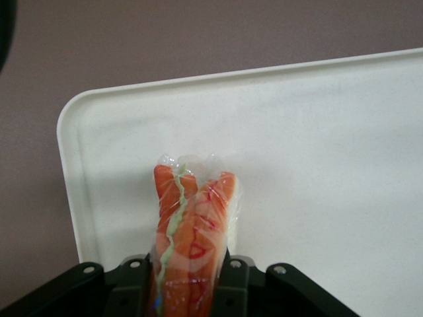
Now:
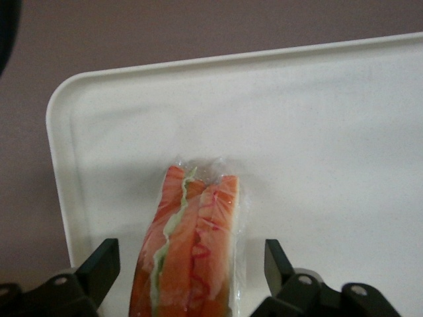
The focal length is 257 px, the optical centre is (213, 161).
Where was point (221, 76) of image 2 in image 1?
[210, 92]
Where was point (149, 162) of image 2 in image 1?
[148, 168]
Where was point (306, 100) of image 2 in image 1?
[285, 111]
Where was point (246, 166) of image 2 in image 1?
[233, 169]
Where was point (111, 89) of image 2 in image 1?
[114, 104]
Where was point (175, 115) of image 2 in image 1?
[170, 125]
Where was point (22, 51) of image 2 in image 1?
[35, 71]
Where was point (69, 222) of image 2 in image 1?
[77, 222]
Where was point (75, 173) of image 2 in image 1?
[82, 178]
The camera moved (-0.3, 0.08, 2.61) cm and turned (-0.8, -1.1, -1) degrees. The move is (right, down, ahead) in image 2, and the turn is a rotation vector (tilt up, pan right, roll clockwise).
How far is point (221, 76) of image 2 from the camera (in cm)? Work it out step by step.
Match in image 1: (210, 92)
Lens distortion: small
Corrected for the turn = (210, 92) rotated by (0.8, 1.1, 1) degrees = (216, 88)
Parallax in y = 88 - 76 = 12 px
Pixels from centre = 88 - 161 = -73 px
Depth = (focal length × move down - pixels from centre × move ahead) / parallax = (257 × 0.08 - (-73) × 2.61) / 12 = (20.56 - (-190.53)) / 12 = 211.09 / 12 = 17.6 cm
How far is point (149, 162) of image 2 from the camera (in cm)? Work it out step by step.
Match in image 1: (148, 168)
Lens distortion: small
Corrected for the turn = (148, 168) rotated by (0.8, 1.1, 1) degrees = (153, 163)
Parallax in x = 153 - 149 = 4 px, too small to triangulate
Estimated depth ≈ 19.3 cm
